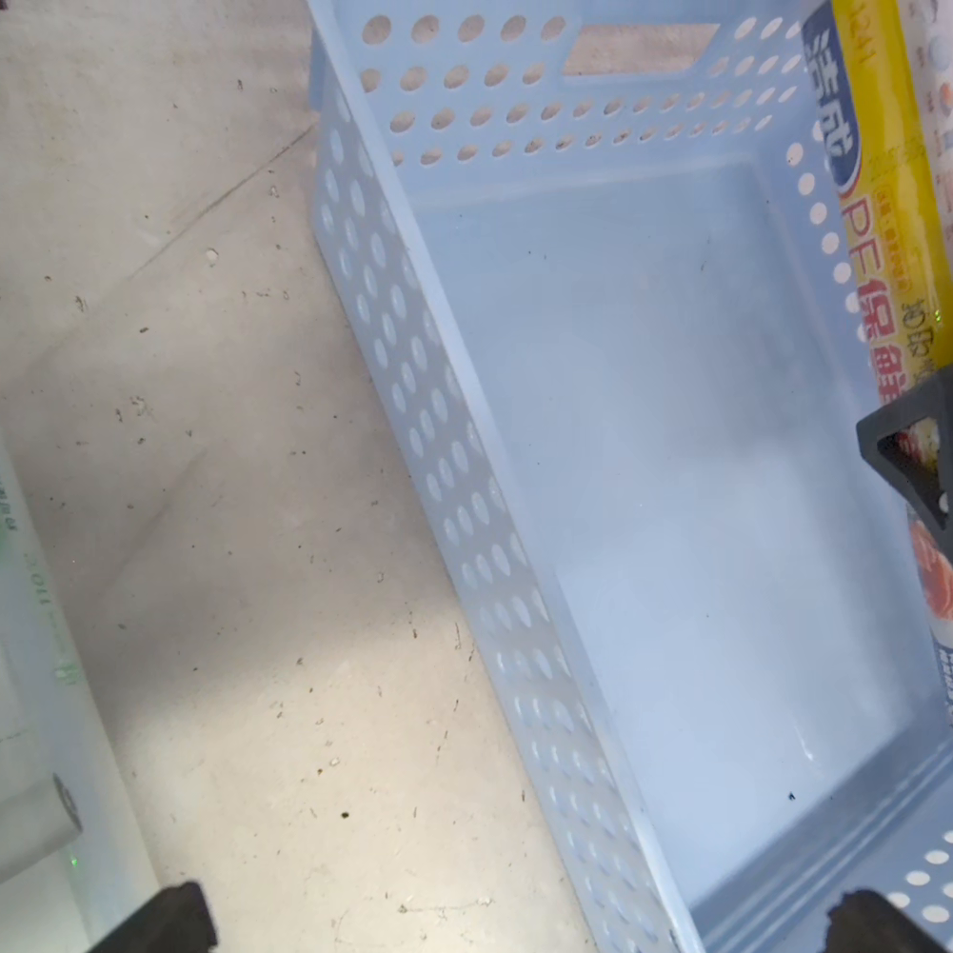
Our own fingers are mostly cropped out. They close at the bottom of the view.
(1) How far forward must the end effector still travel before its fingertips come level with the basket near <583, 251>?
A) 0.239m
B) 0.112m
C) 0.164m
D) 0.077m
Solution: A)
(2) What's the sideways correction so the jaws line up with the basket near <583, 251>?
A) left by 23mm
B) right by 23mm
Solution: B)
